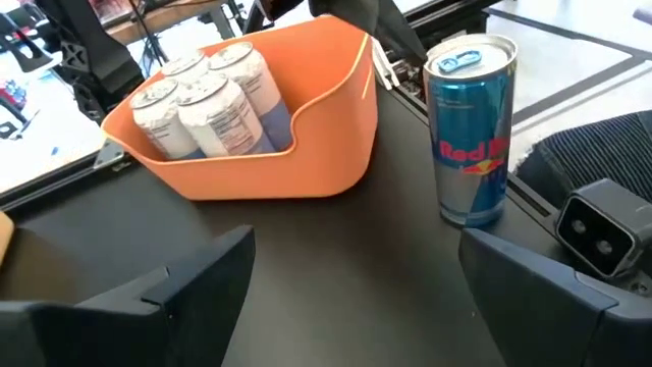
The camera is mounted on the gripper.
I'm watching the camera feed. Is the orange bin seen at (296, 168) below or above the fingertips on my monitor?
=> above
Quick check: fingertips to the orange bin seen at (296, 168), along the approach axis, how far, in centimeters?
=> roughly 19.1 cm
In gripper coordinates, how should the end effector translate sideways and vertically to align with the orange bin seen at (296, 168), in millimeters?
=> left 40 mm / down 32 mm
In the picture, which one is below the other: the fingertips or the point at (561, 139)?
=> the fingertips
